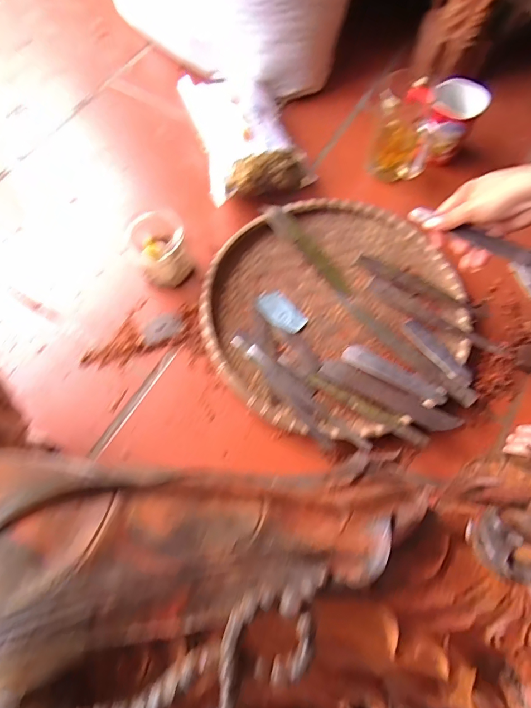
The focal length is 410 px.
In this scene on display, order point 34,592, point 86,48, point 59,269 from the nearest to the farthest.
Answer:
point 34,592, point 59,269, point 86,48

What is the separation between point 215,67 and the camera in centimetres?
72.5

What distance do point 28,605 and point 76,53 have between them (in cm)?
96.7

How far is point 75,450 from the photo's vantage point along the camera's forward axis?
48.3 centimetres

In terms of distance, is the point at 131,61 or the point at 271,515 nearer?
the point at 271,515

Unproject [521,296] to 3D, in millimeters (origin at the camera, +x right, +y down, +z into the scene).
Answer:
(353, -80, 569)

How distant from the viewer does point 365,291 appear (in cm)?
56.8

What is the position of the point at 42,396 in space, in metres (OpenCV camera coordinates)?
(-0.277, 0.053, 0.512)

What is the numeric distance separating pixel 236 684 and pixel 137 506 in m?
0.094

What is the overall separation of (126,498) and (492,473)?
0.265m

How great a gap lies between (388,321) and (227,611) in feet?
1.418

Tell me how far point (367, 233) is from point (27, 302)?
0.490 m

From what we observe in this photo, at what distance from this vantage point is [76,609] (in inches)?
7.38

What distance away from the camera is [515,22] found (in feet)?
2.291

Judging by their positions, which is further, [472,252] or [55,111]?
[55,111]

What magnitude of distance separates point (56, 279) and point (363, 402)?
45.2cm

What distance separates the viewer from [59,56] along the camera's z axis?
807mm

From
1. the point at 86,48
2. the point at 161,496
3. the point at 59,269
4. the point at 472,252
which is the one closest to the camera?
the point at 161,496

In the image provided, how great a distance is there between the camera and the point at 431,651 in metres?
0.232

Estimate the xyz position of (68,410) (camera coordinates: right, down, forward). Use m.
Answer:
(-0.241, 0.069, 0.506)

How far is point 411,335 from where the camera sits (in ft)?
1.777

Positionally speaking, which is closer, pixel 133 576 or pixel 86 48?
pixel 133 576

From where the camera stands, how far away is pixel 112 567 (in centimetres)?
19.7
